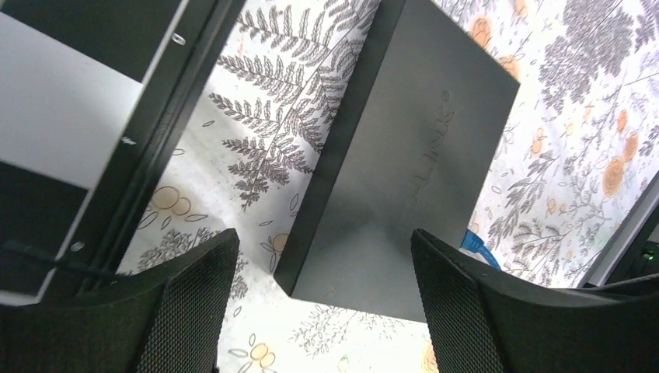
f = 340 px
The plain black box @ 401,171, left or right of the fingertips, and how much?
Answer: The TCP must translate sideways to align with the plain black box @ 401,171, by 3.8 centimetres right.
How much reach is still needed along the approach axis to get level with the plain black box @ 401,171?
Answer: The plain black box @ 401,171 lies ahead of the gripper tips, along the gripper axis, by 3.5 centimetres.
